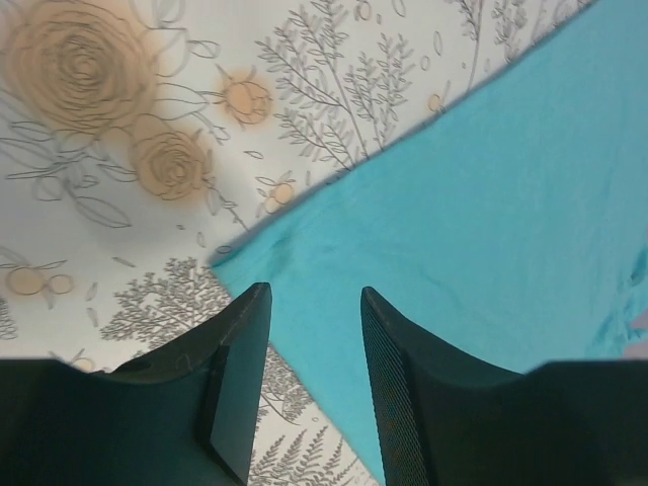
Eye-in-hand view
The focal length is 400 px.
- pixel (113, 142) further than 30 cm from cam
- No
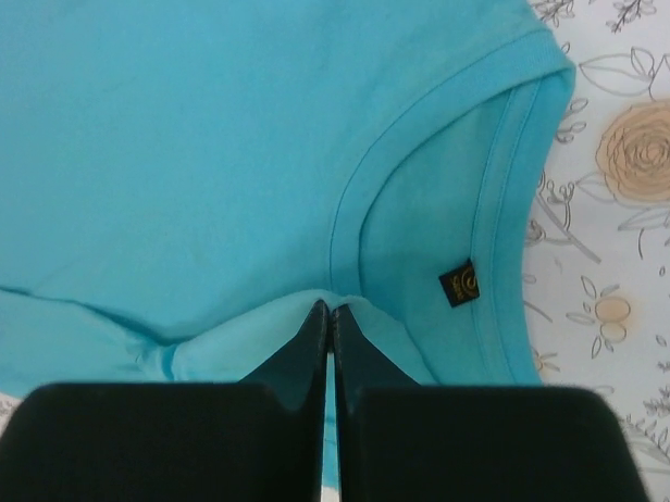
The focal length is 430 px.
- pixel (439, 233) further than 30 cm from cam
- No
